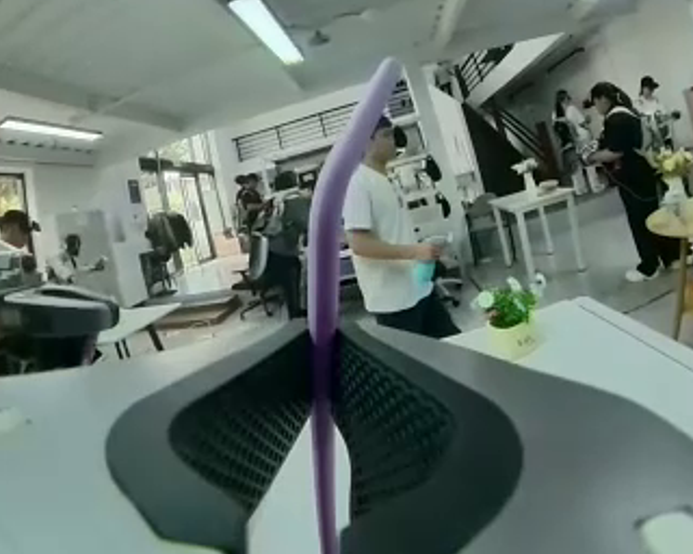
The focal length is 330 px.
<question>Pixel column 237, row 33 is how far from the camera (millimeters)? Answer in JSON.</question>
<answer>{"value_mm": 2204}</answer>
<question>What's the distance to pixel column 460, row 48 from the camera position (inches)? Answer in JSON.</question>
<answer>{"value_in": 133.1}</answer>
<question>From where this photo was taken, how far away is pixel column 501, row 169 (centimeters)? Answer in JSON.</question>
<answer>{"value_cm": 527.2}</answer>
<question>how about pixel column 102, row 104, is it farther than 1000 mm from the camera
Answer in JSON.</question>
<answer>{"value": true}</answer>
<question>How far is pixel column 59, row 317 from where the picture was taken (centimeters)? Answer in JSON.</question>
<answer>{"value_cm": 24.7}</answer>
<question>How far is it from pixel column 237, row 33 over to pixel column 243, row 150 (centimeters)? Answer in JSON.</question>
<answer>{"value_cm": 245.2}</answer>
